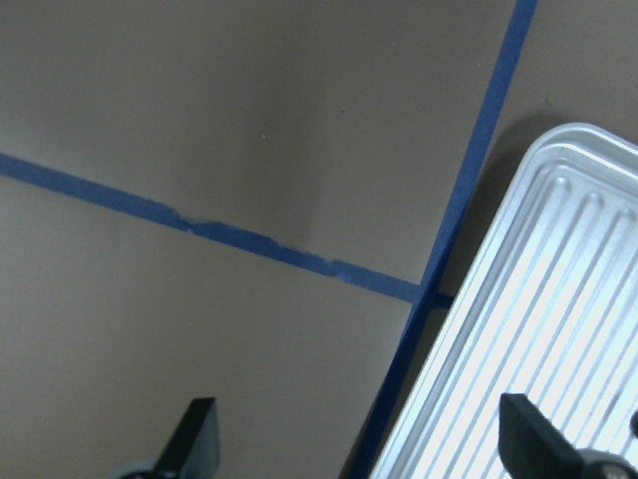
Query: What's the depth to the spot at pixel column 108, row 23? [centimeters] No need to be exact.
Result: 21 cm
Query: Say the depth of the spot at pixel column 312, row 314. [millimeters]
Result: 239 mm
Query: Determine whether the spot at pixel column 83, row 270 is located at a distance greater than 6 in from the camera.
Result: yes
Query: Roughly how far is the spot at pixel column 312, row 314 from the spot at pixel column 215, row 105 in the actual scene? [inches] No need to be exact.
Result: 4 in
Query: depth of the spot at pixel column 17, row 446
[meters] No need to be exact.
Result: 0.24 m
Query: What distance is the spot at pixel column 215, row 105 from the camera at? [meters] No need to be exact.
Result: 0.22 m
